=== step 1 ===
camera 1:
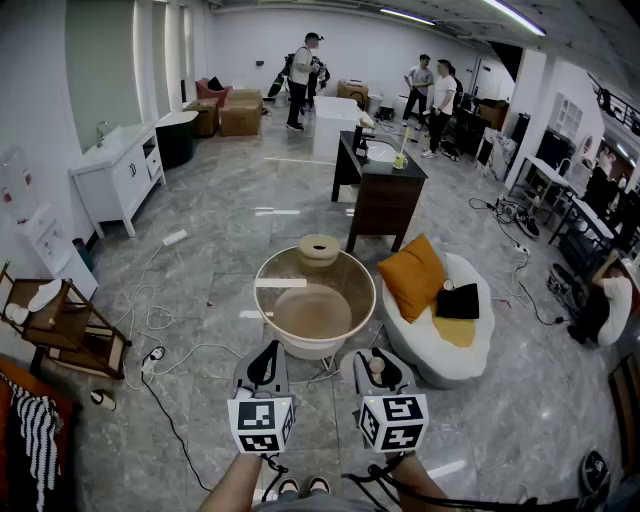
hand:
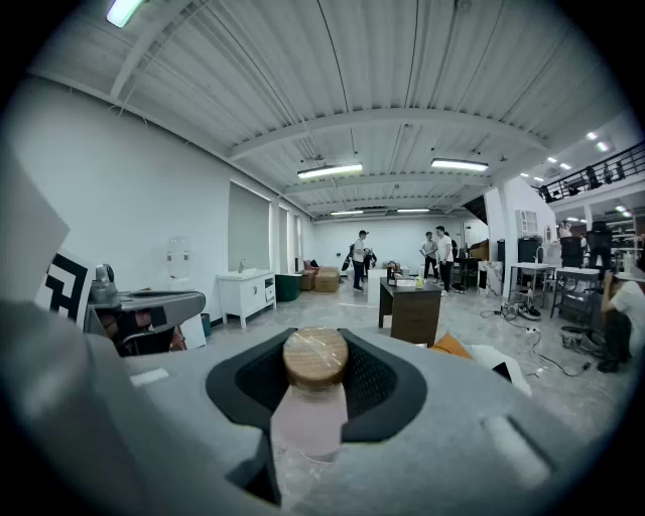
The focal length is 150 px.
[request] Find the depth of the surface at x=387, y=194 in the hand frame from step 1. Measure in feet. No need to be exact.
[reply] 14
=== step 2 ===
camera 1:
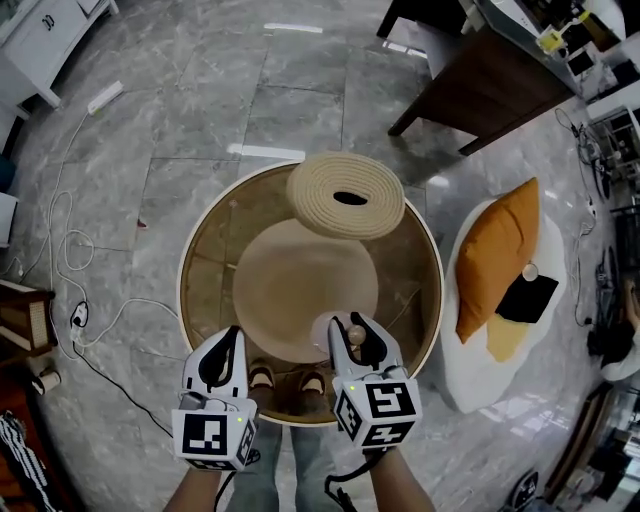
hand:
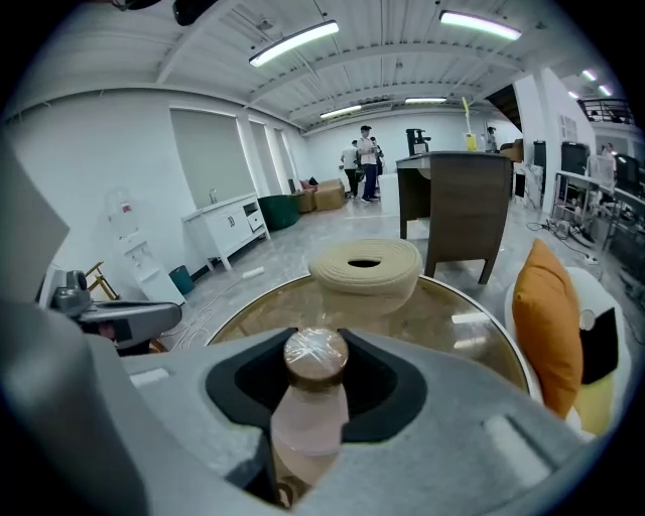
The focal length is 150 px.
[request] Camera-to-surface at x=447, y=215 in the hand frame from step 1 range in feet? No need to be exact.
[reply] 15
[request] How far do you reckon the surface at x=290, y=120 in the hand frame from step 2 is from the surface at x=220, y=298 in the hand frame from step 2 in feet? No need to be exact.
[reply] 16
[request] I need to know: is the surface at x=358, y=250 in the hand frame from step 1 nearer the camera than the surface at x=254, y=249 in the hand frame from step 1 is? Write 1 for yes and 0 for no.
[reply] 0
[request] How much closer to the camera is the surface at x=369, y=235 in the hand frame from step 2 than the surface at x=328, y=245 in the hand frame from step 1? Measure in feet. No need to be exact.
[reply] 13
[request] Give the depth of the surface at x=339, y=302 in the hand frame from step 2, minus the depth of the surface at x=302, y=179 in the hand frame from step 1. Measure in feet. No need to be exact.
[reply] -10
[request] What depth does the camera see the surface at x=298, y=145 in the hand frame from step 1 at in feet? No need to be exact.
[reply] 7
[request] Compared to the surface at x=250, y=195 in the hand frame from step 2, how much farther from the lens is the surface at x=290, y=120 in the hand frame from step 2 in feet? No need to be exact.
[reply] 5
